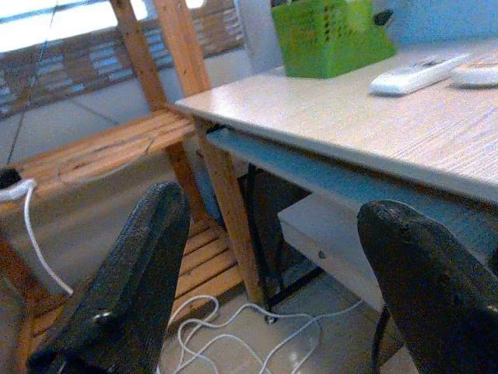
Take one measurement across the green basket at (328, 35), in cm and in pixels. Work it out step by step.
Actual size ≈ 16.3 cm
Opposite edges: (280, 48), (374, 23)
Size in pixels = √((374 - 280)² + (48 - 23)²) = 97 px
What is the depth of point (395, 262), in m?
0.082
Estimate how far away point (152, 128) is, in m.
0.846
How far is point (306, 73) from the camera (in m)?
0.555
